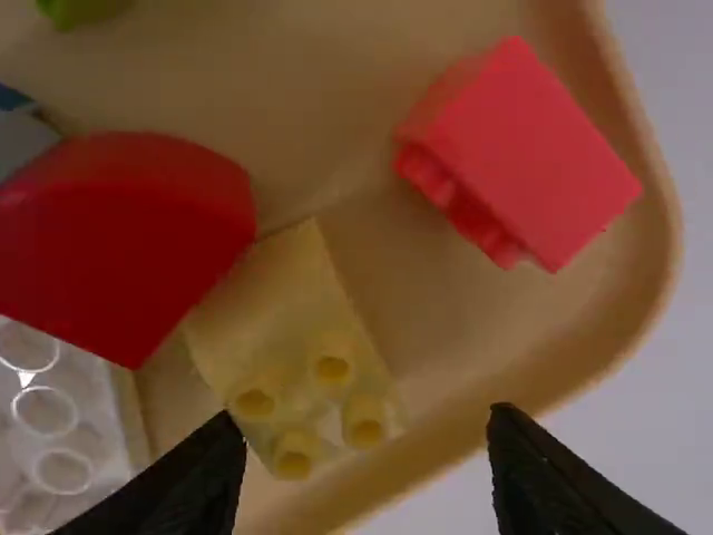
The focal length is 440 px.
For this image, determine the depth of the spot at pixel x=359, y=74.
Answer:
3.4 inches
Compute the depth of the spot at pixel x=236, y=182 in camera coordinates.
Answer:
3.1 inches
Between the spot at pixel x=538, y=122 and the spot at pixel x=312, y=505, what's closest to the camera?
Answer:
The spot at pixel x=538, y=122
